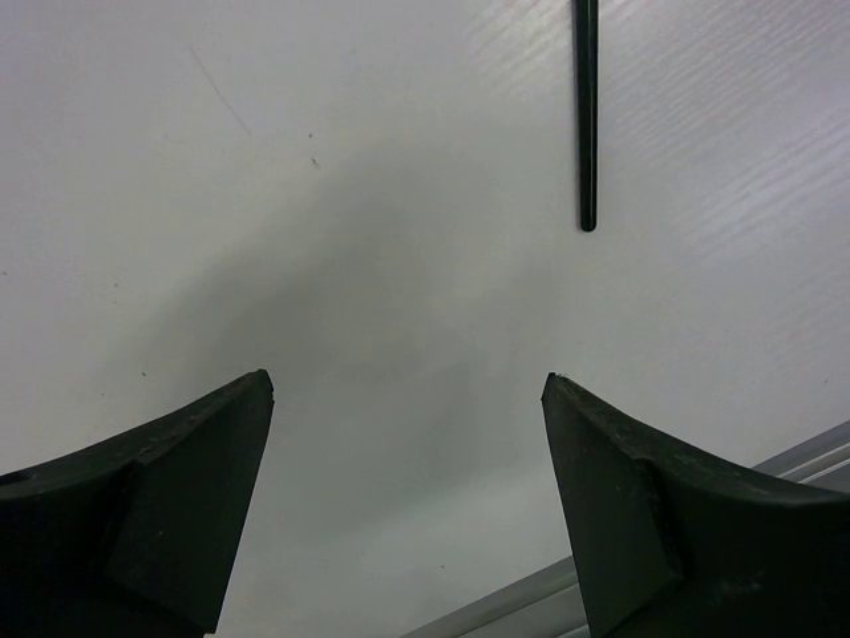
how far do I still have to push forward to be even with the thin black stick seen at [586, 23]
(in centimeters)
9

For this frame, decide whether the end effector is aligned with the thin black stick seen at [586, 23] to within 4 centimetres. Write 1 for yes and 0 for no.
0

